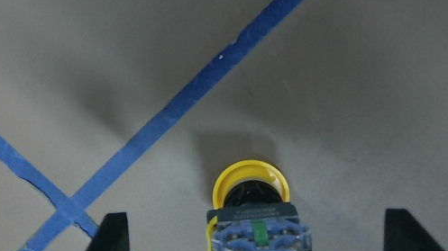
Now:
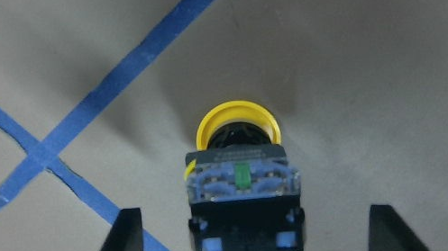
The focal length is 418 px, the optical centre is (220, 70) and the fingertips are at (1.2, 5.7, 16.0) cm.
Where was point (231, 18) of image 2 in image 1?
[244, 87]
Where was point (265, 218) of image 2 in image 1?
out of view
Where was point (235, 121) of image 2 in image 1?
[249, 180]
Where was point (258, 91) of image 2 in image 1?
[268, 151]
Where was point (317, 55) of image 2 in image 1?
[321, 118]
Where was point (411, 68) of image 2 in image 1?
[404, 130]
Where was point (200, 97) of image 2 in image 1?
[216, 156]
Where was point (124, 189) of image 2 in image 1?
[145, 242]
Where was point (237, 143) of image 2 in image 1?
[252, 201]
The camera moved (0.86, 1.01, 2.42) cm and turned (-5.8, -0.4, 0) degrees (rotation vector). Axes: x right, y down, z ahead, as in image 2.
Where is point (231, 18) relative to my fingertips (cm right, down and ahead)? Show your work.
Match in image 1: (244, 87)
Lens distortion: small
Corrected for the turn = (244, 87) rotated by (5.8, 0.4, 0) degrees = (247, 45)
Parallax in y = 45 - 18 = 27 px
Pixels from centre = 45 - 70 = -25 px
Depth = (focal length * move down - pixels from centre * move ahead) / parallax = (418 * 1.01 - (-25) * 2.42) / 27 = (422.18 - (-60.5)) / 27 = 482.68 / 27 = 17.9 cm
Right of the camera = (x - centre x) * depth / focal length = (231 - 220) * 17.9 / 418 = 0.5 cm
Down from the camera = (y - centre y) * depth / focal length = (18 - 70) * 17.9 / 418 = -2.2 cm
From the fingertips = (right, down, depth) - fingertips = (0.5, -2.2, 17.9) - (1.2, 5.7, 16.0) = (-0.7, -7.9, 1.9) cm
If I closed now, would that point be between the fingertips? no
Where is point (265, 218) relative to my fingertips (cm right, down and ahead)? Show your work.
Match in image 1: out of view, so can't triangulate
Depth: about 12.4 cm
Right of the camera = (x - centre x) * depth / focal length = (265 - 220) * 12.4 / 418 = 1.3 cm
Down from the camera = (y - centre y) * depth / focal length = (218 - 70) * 12.4 / 418 = 4.4 cm
From the fingertips = (right, down, depth) - fingertips = (1.3, 4.4, 12.4) - (1.2, 5.7, 16.0) = (0.1, -1.3, -3.6) cm
If I closed now, would that point be between the fingertips? maybe
